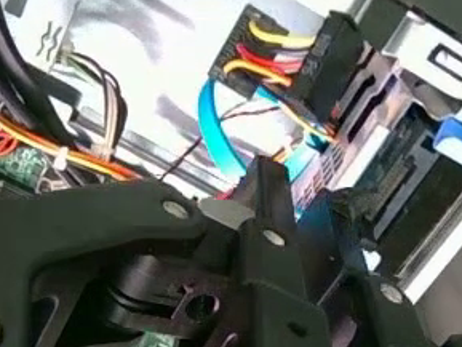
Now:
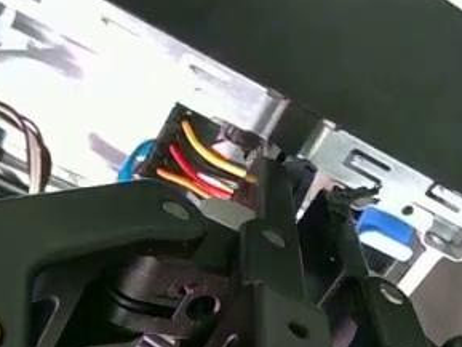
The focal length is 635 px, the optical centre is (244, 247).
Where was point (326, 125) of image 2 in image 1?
[412, 19]
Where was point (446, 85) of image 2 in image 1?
out of view
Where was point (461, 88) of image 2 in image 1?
out of view
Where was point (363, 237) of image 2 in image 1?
[442, 146]
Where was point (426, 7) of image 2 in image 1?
out of view
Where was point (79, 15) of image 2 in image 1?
out of view
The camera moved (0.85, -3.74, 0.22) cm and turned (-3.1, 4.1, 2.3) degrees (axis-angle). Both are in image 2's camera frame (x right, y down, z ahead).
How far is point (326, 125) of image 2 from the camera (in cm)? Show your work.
In image 1: (412, 19)
Lens distortion: small
With the camera's turn undone = (412, 19) rotated by (3.1, -4.1, -2.3) degrees = (357, -22)
Disparity in y = -22 − 125 = -147 px
Pixels from centre = -22 − 247 = -269 px
Depth = (focal length × move down − pixels from centre × move ahead) ÷ disparity = (635 × (-3.74) − (-269) × 0.22) ÷ (-147) = (-2374.9 − (-59.18)) ÷ (-147) = -2315.72 ÷ (-147) = 15.8 cm
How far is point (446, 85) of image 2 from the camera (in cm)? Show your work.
In image 1: out of view, so can't triangulate
Estimated depth ≈ 14.6 cm
